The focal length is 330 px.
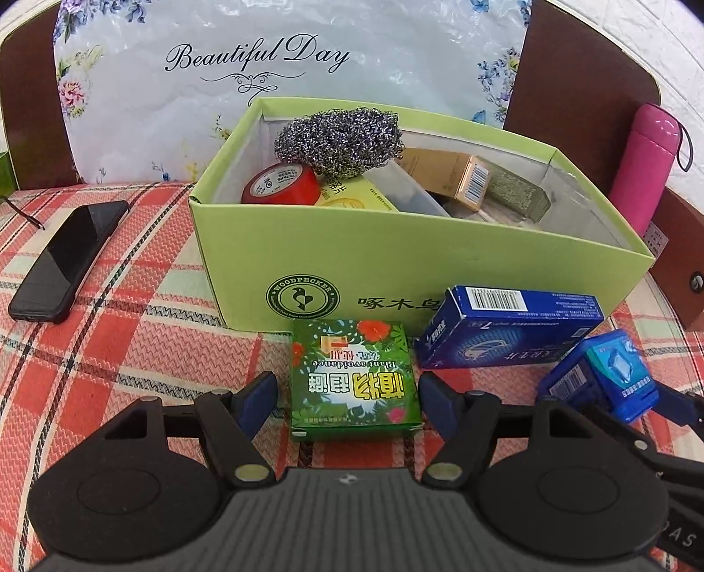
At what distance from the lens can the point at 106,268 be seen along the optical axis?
199 mm

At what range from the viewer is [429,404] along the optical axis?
124 millimetres

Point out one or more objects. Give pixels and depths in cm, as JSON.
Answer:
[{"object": "green carton", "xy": [354, 381], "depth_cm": 15.0}]

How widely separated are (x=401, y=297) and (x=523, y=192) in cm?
11.2

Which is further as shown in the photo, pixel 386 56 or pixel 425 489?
pixel 386 56

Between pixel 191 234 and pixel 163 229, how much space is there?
0.03 metres

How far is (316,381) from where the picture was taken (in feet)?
0.48

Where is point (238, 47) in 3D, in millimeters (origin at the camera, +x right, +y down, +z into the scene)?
(-96, -220, 214)

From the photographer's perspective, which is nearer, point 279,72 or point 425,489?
point 425,489

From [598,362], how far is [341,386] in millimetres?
140

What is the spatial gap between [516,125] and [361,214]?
0.25 metres

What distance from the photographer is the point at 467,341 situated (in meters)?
0.15

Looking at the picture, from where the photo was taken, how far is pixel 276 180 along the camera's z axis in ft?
0.63

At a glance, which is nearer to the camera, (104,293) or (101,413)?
(101,413)

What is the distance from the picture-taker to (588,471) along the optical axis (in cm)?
4.9

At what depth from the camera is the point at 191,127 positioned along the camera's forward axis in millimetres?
268

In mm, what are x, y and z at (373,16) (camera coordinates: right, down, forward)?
(22, -233, 197)

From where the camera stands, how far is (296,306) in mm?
165
